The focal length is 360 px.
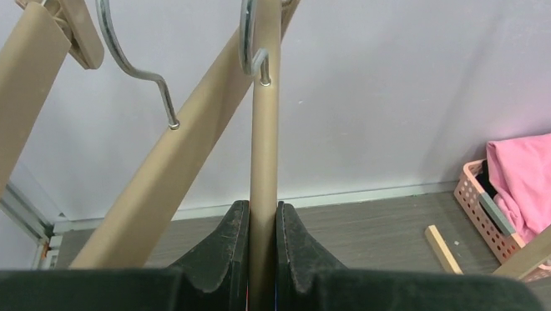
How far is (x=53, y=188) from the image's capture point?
60.6cm

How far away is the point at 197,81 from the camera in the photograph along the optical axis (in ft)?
1.590

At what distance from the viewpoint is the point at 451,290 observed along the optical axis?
0.033 metres

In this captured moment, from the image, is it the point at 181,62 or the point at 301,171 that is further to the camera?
the point at 301,171

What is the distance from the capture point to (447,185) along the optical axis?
73.0cm

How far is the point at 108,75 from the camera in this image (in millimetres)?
459

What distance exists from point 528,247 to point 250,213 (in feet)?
1.452

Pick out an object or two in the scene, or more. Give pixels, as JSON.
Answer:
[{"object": "wooden hanger", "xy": [265, 133]}]

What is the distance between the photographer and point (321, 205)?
2.285ft

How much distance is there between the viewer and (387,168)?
2.245ft

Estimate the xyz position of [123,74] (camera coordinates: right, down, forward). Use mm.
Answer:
(-195, -104, 461)

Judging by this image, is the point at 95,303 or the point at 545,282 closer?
the point at 95,303

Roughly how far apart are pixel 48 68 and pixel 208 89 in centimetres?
10.0

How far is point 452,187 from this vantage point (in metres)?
0.727

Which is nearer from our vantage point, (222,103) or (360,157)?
(222,103)

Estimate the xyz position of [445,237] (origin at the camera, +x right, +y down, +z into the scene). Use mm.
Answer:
(307, 148, 654)

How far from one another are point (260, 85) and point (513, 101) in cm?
59.8

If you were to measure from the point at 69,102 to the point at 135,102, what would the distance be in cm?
8.7
